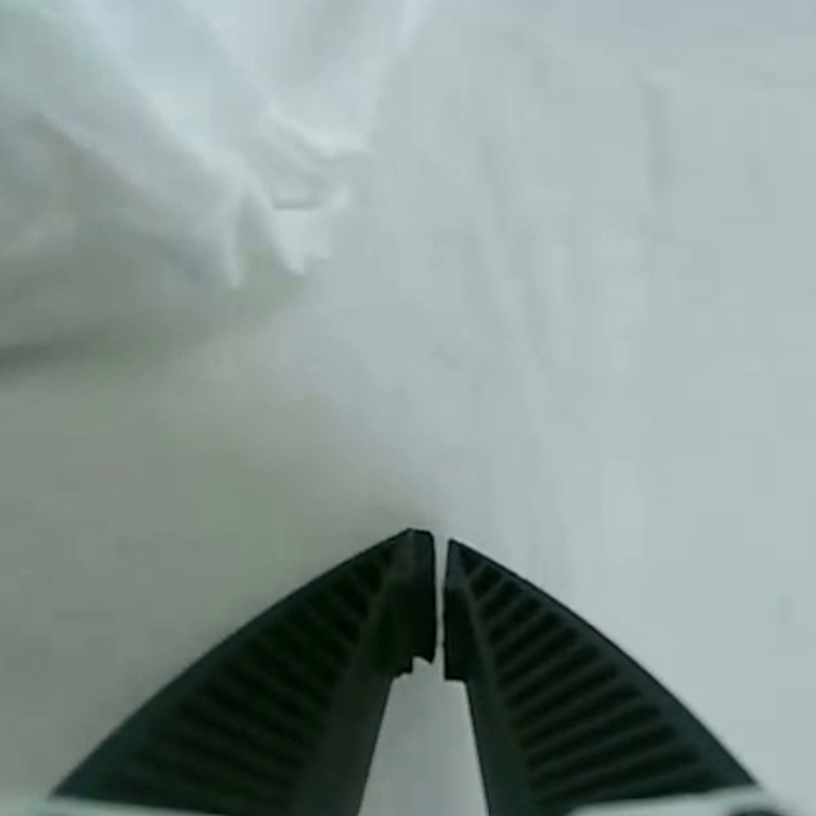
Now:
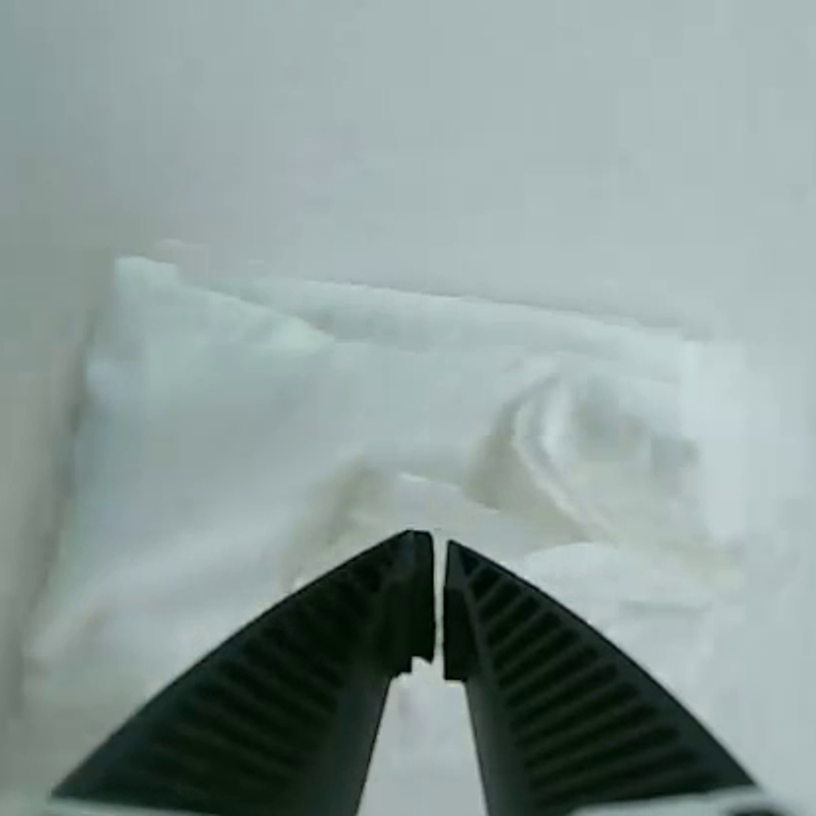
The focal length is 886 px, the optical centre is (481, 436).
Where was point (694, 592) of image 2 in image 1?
[417, 17]
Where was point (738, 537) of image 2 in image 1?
out of view
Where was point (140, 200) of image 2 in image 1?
out of view
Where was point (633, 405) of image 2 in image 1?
out of view
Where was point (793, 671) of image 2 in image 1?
[619, 165]
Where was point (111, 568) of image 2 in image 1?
out of view
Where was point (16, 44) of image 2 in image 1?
out of view
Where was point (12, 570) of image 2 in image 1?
out of view
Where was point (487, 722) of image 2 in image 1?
on the gripper
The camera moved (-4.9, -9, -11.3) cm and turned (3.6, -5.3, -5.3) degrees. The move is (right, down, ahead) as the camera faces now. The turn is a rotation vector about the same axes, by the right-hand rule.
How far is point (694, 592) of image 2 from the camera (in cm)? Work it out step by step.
Same point in image 1: (417, 17)
Lens distortion: small
With the camera's turn undone = (417, 17) rotated by (-3.6, 5.3, 5.3) degrees = (535, 83)
Parallax in y = 83 - 592 = -509 px
Pixels from centre = 83 - 436 = -353 px
Depth = (focal length * move down - pixels from centre * move ahead) / parallax = (886 * (-9) - (-353) * (-11.3)) / (-509) = (-7974 - 3988.9) / (-509) = -11962.9 / (-509) = 23.5 cm
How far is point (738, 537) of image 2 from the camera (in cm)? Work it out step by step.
Same point in image 1: out of view, so can't triangulate
Estimated depth: about 23.7 cm
